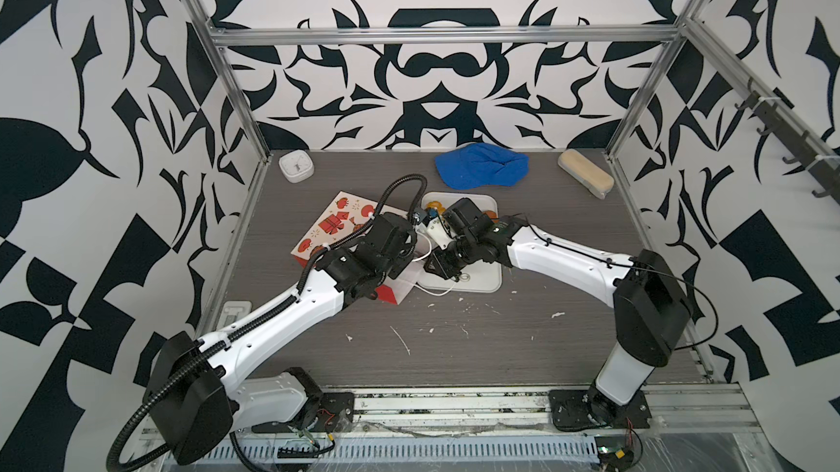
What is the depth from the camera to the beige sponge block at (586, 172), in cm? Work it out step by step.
Physical size ≈ 18.9 cm
Edges: (561, 152), (610, 192)
Size in the image = √((610 − 561)² + (192 − 152)²) = 63 px
Focal length ≈ 370 px
Distance = focal length × physical size ÷ size in the image = 370 × 18.9 ÷ 63 = 111.0 cm
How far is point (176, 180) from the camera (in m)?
0.85
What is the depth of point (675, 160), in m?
0.98
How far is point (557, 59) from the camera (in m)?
1.02
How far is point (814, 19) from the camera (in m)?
0.64
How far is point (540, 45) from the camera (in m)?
1.00
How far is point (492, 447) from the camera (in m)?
0.72
